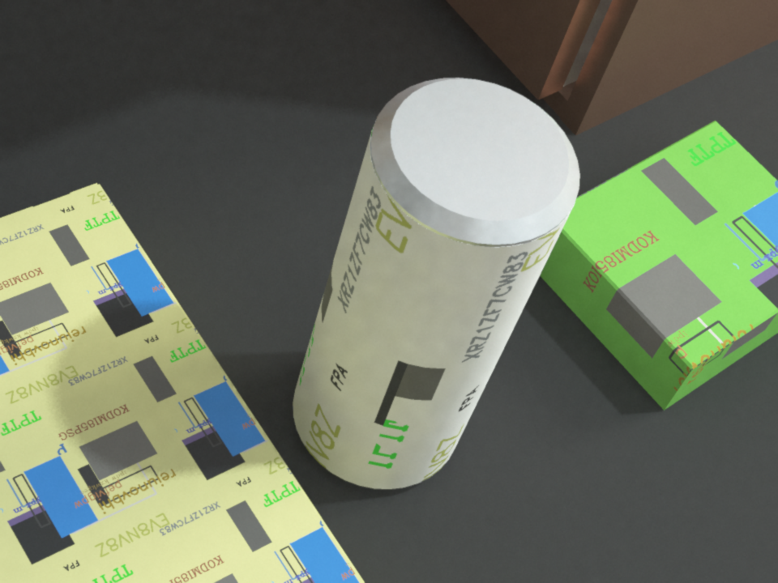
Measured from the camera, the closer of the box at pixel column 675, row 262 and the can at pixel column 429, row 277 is the can.
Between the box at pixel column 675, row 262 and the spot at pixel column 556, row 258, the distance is 1.6 inches.
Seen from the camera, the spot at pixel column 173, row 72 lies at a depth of 21.3 inches.
